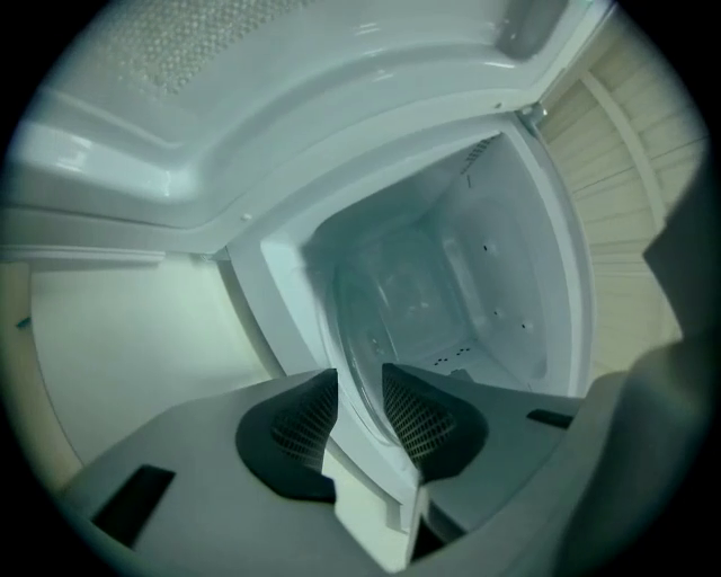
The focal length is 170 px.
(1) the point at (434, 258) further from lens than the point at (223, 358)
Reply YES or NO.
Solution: YES
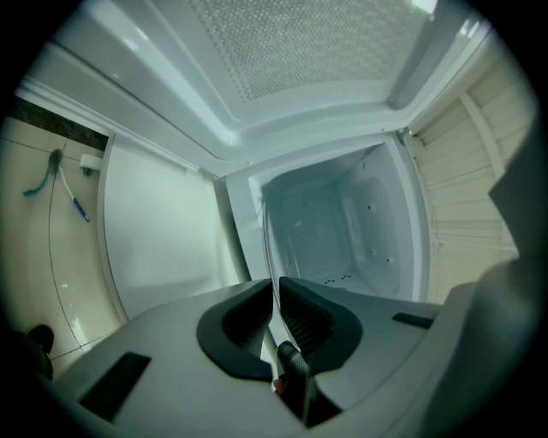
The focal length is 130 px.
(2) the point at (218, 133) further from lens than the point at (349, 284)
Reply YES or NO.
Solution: NO
